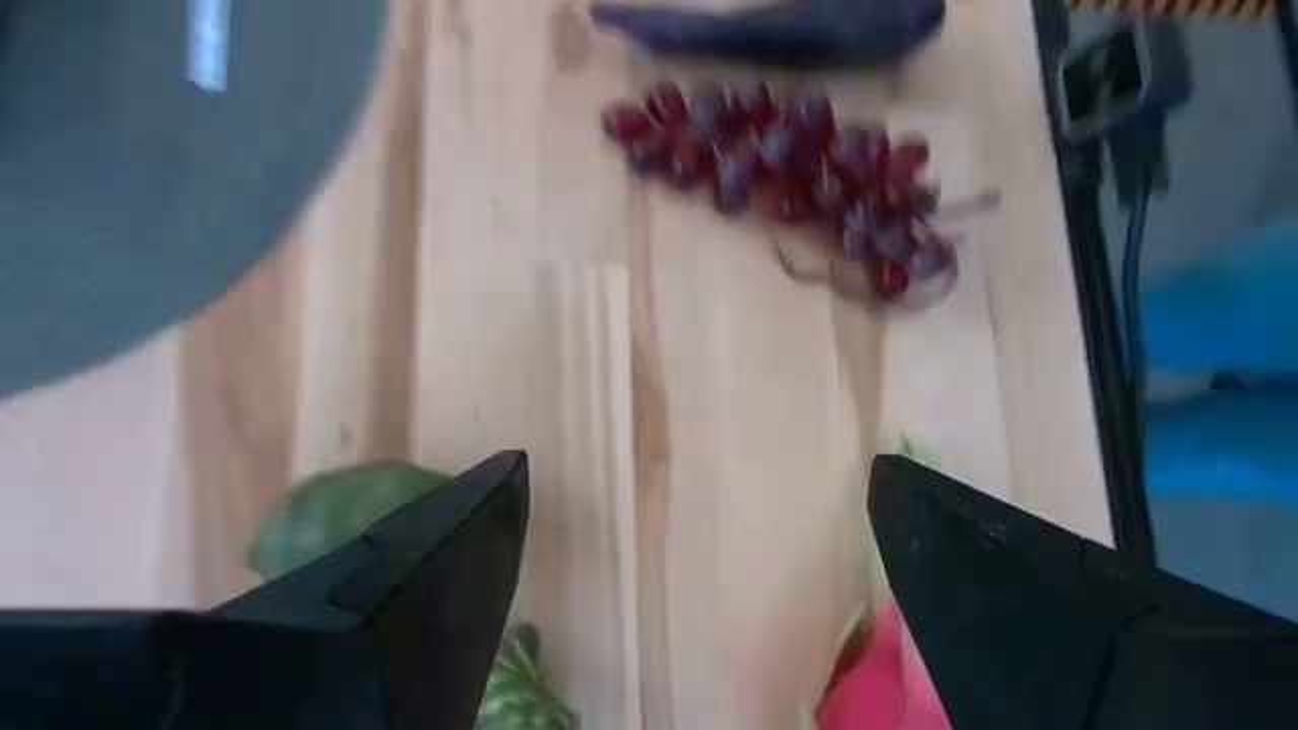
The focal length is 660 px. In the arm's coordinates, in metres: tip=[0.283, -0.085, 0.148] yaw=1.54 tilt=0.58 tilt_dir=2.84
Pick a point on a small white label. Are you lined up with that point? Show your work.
Small white label: pixel (209, 57)
Where the gripper would land: (610, 498)
Gap right in the picture ≈ -0.169 m
Gap up in the picture ≈ 0.177 m
Picture right, in the arm's axes = (cos(yaw), sin(yaw)) = (cos(1.54), sin(1.54)) = (0.031, 1.000)
Picture up, in the arm's axes = (-sin(yaw), cos(yaw)) = (-1.000, 0.031)
Move = gap right · picture right + gap up · picture up = -0.169 · (0.031, 1.000) + 0.177 · (-1.000, 0.031) = (-0.182, -0.164) m
New position = tip + move = (0.283, -0.085) + (-0.182, -0.164) = (0.101, -0.249) m
Length of the move = √((-0.182)² + (-0.164)²) = 0.245 m
Lined up (within 0.02 m)? 0.245 ≥ 0.02, so no
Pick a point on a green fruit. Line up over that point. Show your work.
Green fruit: pixel (345, 497)
Where the gripper would land: (610, 498)
Gap right in the picture ≈ -0.091 m
Gap up in the picture ≈ -0.001 m
Picture right, in the arm's axes = (cos(yaw), sin(yaw)) = (cos(1.54), sin(1.54)) = (0.031, 1.000)
Picture up, in the arm's axes = (-sin(yaw), cos(yaw)) = (-1.000, 0.031)
Move = gap right · picture right + gap up · picture up = -0.091 · (0.031, 1.000) + (-0.001) · (-1.000, 0.031) = (-0.002, -0.091) m
New position = tip + move = (0.283, -0.085) + (-0.002, -0.091) = (0.281, -0.176) m
Length of the move = √((-0.002)² + (-0.091)²) = 0.091 m
Lined up already (within 0.02 m)? 0.091 ≥ 0.02, so no
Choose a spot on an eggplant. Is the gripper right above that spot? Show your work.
Eggplant: pixel (796, 33)
Where the gripper would land: (610, 498)
Gap right in the picture ≈ 0.075 m
Gap up in the picture ≈ 0.199 m
Picture right, in the arm's axes = (cos(yaw), sin(yaw)) = (cos(1.54), sin(1.54)) = (0.031, 1.000)
Picture up, in the arm's axes = (-sin(yaw), cos(yaw)) = (-1.000, 0.031)
Move = gap right · picture right + gap up · picture up = 0.075 · (0.031, 1.000) + 0.199 · (-1.000, 0.031) = (-0.197, 0.081) m
New position = tip + move = (0.283, -0.085) + (-0.197, 0.081) = (0.086, -0.004) m
Length of the move = √((-0.197)² + 0.081²) = 0.213 m
Lined up (within 0.02 m)? 0.213 ≥ 0.02, so no
